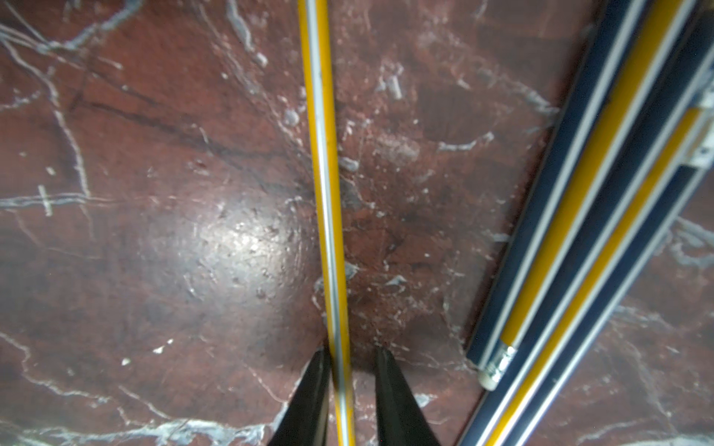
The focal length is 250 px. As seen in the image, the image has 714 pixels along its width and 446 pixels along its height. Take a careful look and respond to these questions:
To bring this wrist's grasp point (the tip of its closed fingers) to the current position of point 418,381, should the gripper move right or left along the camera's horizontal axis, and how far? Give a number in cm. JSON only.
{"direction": "right", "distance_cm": 2.6}

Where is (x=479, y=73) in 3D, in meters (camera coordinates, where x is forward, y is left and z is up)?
(0.068, -0.035, 0.037)

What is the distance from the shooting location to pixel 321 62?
65mm

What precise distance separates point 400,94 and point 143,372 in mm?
134

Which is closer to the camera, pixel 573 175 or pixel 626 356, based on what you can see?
pixel 573 175

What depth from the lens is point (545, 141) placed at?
7.3 centimetres

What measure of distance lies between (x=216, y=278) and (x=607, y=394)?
15.8 cm

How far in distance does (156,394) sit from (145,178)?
84 mm

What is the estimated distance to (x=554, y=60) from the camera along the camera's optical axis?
0.221 ft

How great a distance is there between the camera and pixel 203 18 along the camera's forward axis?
0.065 meters

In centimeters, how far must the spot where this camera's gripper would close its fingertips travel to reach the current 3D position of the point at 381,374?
1.9

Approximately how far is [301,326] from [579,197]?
9.7 centimetres

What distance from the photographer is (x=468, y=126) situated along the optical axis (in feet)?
0.237

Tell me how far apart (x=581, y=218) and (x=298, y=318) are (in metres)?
0.095

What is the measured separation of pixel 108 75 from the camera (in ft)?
0.226

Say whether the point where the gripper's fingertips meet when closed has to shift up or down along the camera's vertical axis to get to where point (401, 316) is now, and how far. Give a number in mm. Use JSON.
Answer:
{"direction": "up", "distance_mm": 18}

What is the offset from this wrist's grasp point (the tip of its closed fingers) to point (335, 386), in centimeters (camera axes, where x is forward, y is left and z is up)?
(0.0, 0.6, -0.9)

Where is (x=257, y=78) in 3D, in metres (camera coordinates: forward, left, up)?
(0.069, 0.026, 0.036)

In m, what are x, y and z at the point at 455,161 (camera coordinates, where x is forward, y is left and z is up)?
(0.075, -0.031, 0.016)

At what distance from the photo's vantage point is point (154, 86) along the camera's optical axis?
2.74 inches

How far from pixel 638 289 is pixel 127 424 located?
0.207m

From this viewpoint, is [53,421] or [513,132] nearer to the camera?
[513,132]

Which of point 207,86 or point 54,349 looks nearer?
point 207,86

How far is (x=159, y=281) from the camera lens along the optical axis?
0.287ft

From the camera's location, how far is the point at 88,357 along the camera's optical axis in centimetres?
9.7
